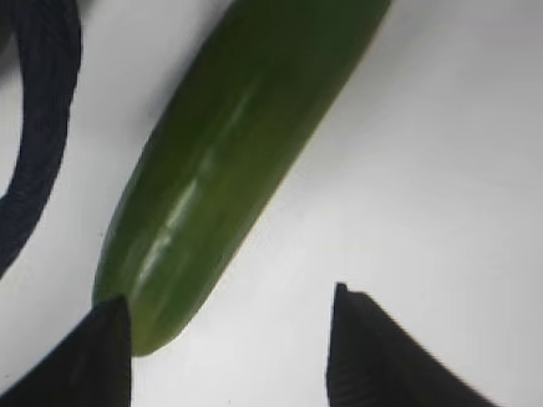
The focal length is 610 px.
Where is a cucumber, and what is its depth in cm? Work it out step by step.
Location: (287, 45)
Edges: (179, 85), (294, 160)
Span in the image = sqrt((294 - 179)^2 + (160 - 85)^2) = 137 px
True span: about 4.5 cm
Distance = focal length * true span / span in the image = 610 * 4.5 / 137 = 20.0 cm
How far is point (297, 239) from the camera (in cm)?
23.8
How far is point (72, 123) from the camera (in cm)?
24.6
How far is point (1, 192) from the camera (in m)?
0.26
